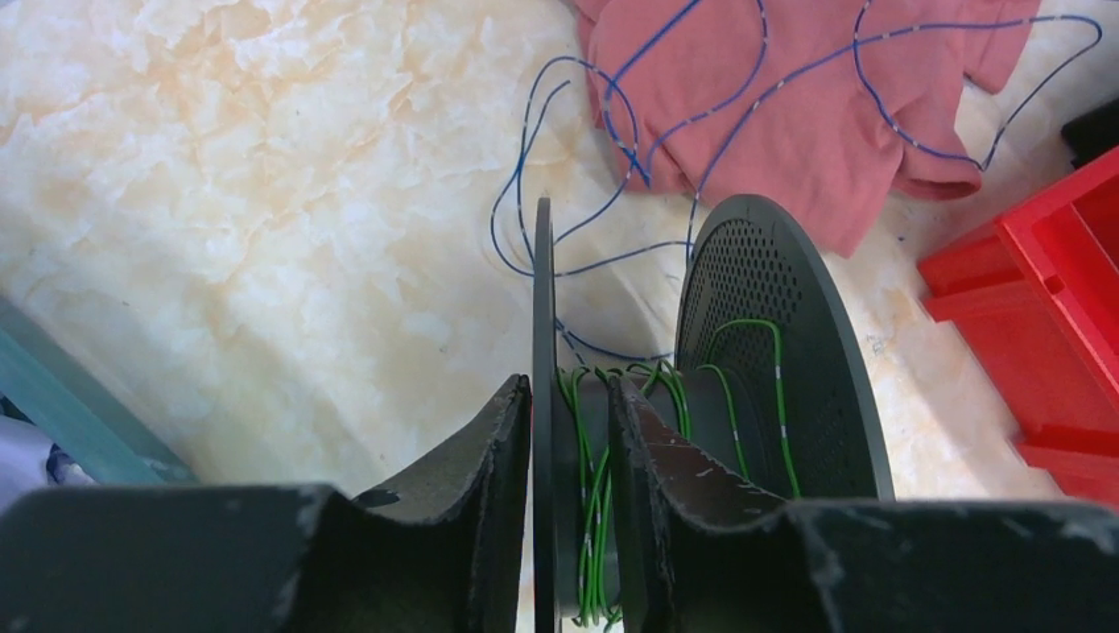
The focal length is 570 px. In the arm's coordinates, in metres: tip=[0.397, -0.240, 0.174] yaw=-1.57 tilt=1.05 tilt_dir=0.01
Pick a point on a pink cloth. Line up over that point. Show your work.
Pink cloth: at (817, 154)
Where the gripper would land: (569, 395)
Gap right in the picture ≈ 0.116 m
Gap up in the picture ≈ 0.116 m
Picture right, in the arm's axes = (cos(yaw), sin(yaw)) = (cos(-1.57), sin(-1.57)) = (0.001, -1.000)
Picture up, in the arm's axes = (-sin(yaw), cos(yaw)) = (1.000, 0.001)
Move = gap right × picture right + gap up × picture up = 0.116 × (0.001, -1.000) + 0.116 × (1.000, 0.001) = (0.116, -0.116) m
Target = tip + move = (0.397, -0.240) + (0.116, -0.116) = (0.513, -0.356) m
Length of the move = √(0.116² + (-0.116)²) = 0.164 m
Already lined up (within 0.02 m)? 0.164 ≥ 0.02, so no
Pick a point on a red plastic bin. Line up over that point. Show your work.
Red plastic bin: at (1023, 280)
Where the gripper would land: (569, 395)
Gap right in the picture ≈ 0.196 m
Gap up in the picture ≈ 0.053 m
Picture right, in the arm's axes = (cos(yaw), sin(yaw)) = (cos(-1.57), sin(-1.57)) = (0.001, -1.000)
Picture up, in the arm's axes = (-sin(yaw), cos(yaw)) = (1.000, 0.001)
Move = gap right × picture right + gap up × picture up = 0.196 × (0.001, -1.000) + 0.053 × (1.000, 0.001) = (0.053, -0.196) m
Target = tip + move = (0.397, -0.240) + (0.053, -0.196) = (0.450, -0.436) m
Length of the move = √(0.053² + (-0.196)²) = 0.203 m
Already lined up (within 0.02 m)? 0.203 ≥ 0.02, so no
